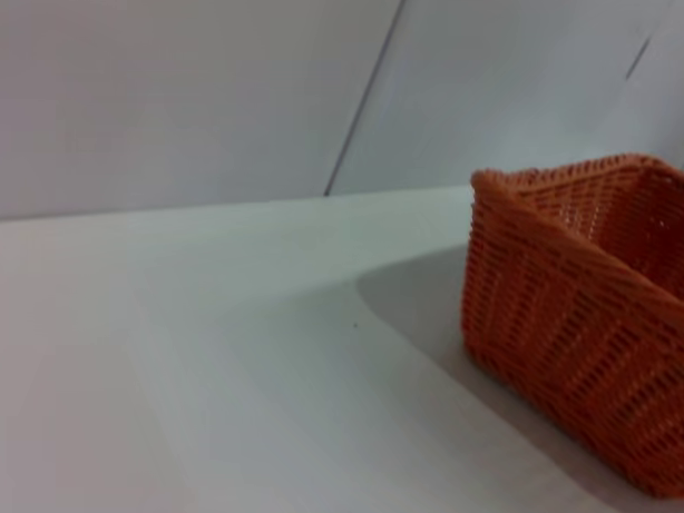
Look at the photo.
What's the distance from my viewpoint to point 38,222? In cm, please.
34.2 centimeters
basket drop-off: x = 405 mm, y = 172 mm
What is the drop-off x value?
405 mm
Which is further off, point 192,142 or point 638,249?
point 638,249
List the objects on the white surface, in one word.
Basket
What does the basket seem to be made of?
Woven wicker or rattan-like strands
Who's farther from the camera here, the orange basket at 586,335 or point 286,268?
point 286,268
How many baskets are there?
There is one basket.
